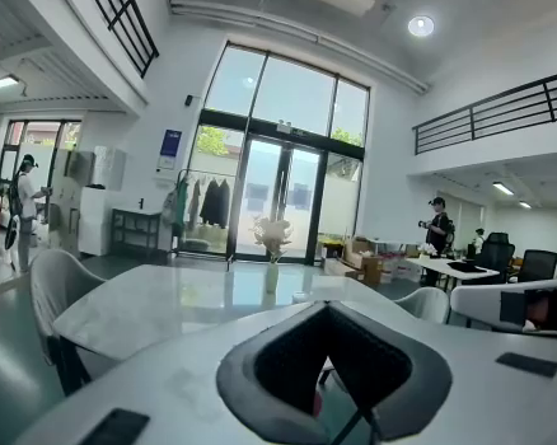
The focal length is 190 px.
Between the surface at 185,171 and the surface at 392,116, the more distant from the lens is the surface at 392,116.
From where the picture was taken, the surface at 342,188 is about 3.8 metres away.
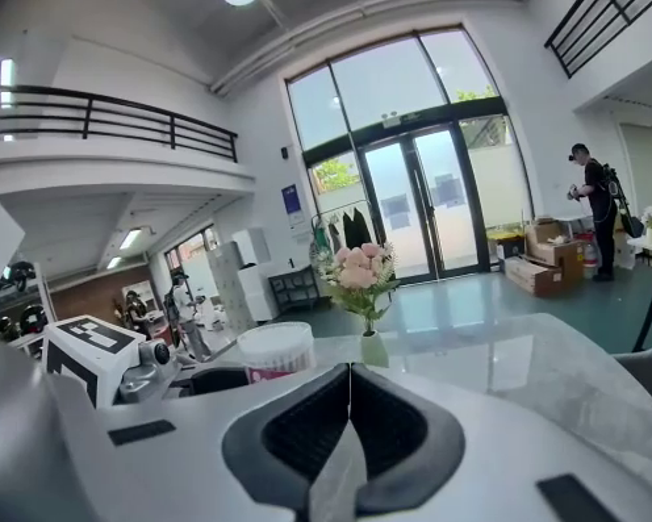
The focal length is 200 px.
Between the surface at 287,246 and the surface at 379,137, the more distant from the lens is the surface at 287,246.
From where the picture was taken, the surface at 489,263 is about 2.4 metres away.
